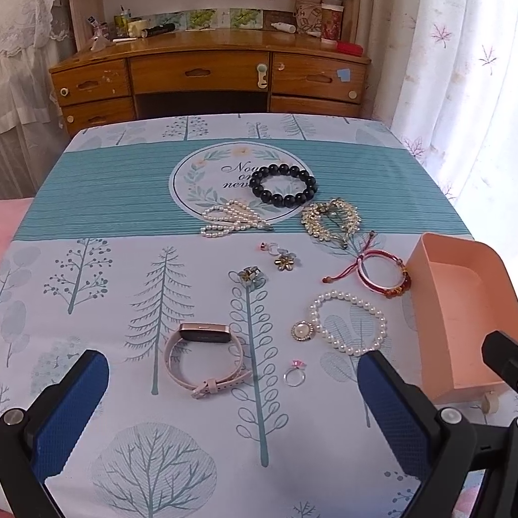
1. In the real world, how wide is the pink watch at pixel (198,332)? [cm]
7 centimetres
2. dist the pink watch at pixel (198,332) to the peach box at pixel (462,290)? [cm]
31 centimetres
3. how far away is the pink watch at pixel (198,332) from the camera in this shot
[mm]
255 millimetres
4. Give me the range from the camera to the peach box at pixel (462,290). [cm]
29 centimetres
